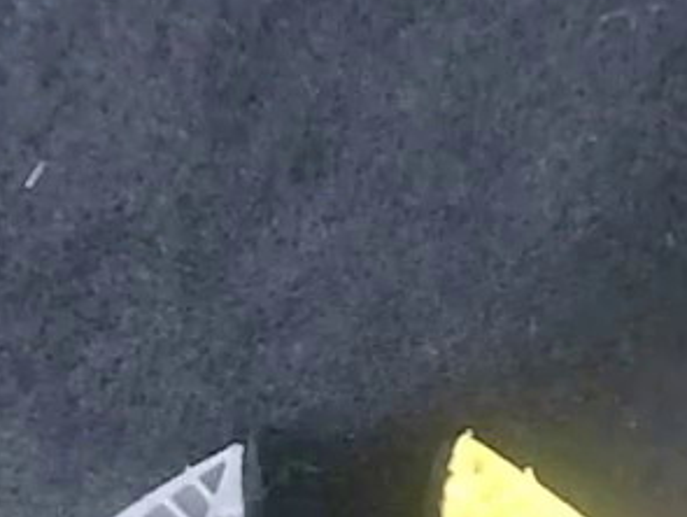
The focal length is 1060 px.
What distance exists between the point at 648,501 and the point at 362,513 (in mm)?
34

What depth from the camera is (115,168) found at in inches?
4.48

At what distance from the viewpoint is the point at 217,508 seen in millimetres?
107

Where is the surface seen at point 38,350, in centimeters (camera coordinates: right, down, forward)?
(-3.4, 1.0, 11.8)

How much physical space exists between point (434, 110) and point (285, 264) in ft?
0.07

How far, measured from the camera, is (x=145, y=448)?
0.395 ft

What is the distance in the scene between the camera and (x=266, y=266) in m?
0.12

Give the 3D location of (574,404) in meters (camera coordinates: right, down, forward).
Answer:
(0.026, 0.017, 0.120)

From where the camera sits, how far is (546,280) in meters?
0.12

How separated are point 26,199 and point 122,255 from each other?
0.01 meters

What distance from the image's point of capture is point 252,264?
0.12 metres

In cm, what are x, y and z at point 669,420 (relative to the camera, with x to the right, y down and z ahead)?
(3.7, 1.9, 12.0)

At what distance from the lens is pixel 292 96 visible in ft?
0.37

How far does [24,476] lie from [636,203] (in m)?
0.07

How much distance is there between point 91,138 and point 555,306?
0.175ft

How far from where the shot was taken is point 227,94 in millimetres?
112

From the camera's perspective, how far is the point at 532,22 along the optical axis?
0.11 metres
